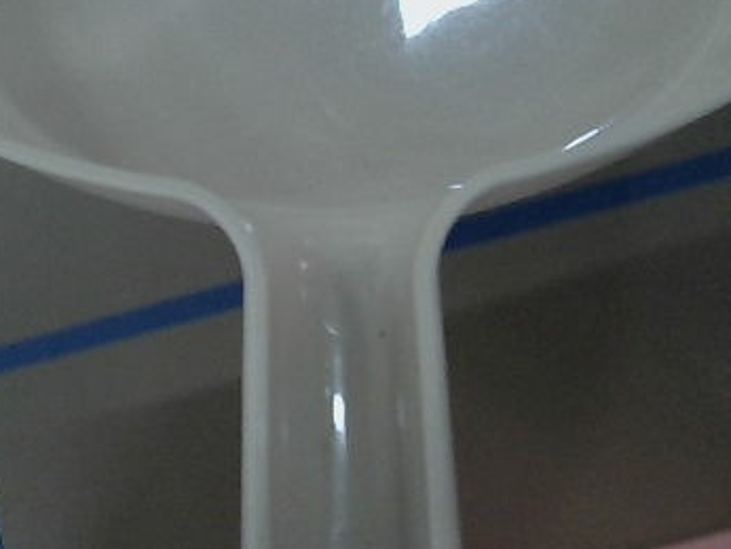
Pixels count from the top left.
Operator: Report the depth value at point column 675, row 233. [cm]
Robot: about 36.4 centimeters
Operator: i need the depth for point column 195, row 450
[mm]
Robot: about 377 millimeters
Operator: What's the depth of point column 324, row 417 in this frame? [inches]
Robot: about 5.8 inches
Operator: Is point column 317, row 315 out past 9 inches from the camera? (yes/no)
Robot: no
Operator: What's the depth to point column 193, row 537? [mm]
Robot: about 376 millimeters
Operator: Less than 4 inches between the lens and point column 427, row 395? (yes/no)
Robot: no
